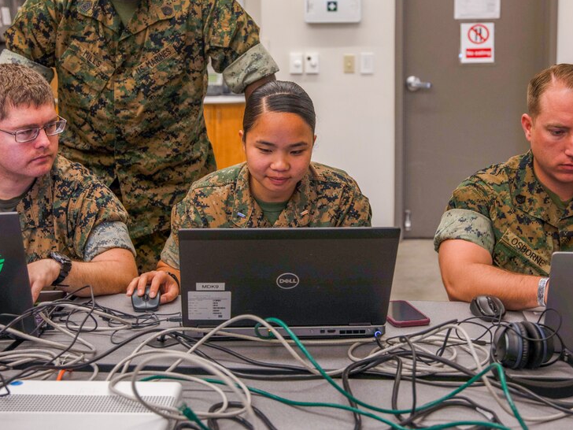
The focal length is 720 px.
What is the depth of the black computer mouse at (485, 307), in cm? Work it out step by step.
Edges: (469, 309), (505, 309)
Actual size ≈ 7.0 cm
Size in pixels = 505 - 469 = 36 px
Distance = focal length · actual size / size in pixels = 720 · 7.0 / 36 = 140.0 cm
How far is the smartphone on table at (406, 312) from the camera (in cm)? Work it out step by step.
Edges: (387, 319), (430, 319)
Actual size ≈ 8.3 cm
Size in pixels = 430 - 387 = 43 px
Distance = focal length · actual size / size in pixels = 720 · 8.3 / 43 = 139.0 cm
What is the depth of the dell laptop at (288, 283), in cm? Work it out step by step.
Edges: (180, 284), (392, 283)
Actual size ≈ 35.1 cm
Size in pixels = √((392 - 180)² + (284 - 283)²) = 212 px
Distance = focal length · actual size / size in pixels = 720 · 35.1 / 212 = 119.2 cm
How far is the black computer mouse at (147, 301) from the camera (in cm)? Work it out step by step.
Edges: (130, 299), (160, 299)
Actual size ≈ 5.9 cm
Size in pixels = 160 - 130 = 30 px
Distance = focal length · actual size / size in pixels = 720 · 5.9 / 30 = 141.6 cm
